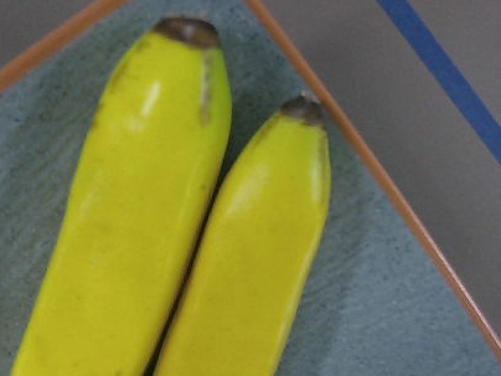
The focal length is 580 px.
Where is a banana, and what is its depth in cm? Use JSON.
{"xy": [141, 190], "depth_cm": 15.8}
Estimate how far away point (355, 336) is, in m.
0.203
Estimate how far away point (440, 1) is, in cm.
23.9
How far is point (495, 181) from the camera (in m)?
0.257
